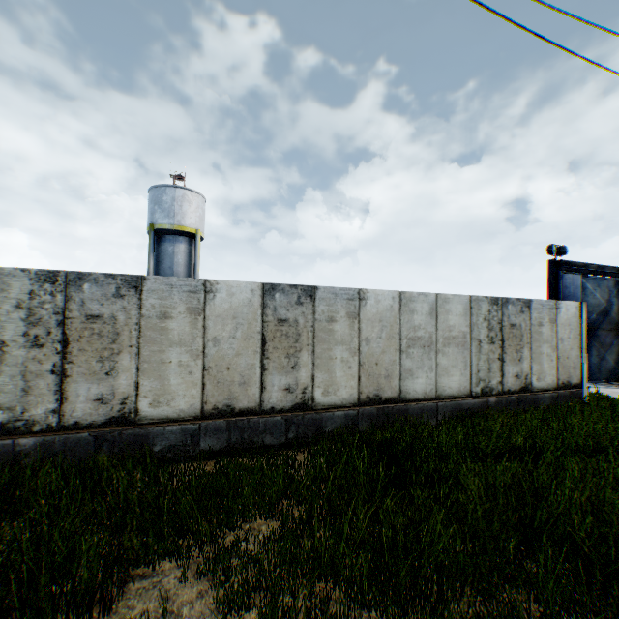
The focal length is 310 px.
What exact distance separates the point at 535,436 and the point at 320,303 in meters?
5.65

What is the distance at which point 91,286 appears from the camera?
5887mm

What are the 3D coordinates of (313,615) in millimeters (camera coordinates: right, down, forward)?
(44, 3070, 3104)

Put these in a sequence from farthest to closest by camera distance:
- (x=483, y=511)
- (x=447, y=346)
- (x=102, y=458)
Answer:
(x=447, y=346) > (x=102, y=458) > (x=483, y=511)

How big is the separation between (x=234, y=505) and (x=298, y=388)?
310cm

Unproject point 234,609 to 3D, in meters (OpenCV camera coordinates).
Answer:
(-0.75, 3.00, 3.09)

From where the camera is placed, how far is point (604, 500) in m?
4.58

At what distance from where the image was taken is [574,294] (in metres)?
15.6

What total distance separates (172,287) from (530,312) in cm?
1046

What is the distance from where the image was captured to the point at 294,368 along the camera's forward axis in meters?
7.18

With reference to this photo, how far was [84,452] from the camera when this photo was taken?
574 centimetres

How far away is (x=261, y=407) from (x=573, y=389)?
416 inches

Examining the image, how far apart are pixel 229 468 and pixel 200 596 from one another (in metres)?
2.41

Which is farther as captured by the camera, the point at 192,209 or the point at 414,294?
the point at 192,209

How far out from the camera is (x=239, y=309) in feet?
22.3

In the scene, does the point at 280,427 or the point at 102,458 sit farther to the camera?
the point at 280,427

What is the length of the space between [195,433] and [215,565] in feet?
10.3

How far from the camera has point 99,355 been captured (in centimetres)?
589

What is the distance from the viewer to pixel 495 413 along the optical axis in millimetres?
8656

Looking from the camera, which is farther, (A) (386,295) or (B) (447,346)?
(B) (447,346)

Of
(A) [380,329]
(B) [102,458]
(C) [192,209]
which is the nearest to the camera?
(B) [102,458]

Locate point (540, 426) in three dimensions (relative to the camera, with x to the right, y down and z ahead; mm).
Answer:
(5794, 2927, 7773)

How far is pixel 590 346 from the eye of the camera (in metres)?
16.1
